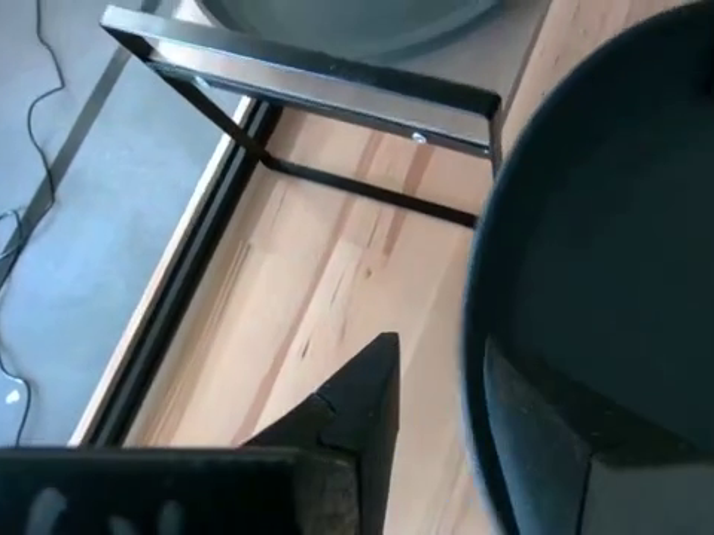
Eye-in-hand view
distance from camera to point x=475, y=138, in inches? I'd say 8.2 in.
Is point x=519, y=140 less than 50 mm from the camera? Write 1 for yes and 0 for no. 0
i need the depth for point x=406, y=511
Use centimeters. Maybe 31.1 cm.
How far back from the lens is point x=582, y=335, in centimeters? Somewhere near 13.1 cm.
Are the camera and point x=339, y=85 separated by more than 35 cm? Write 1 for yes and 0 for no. 0
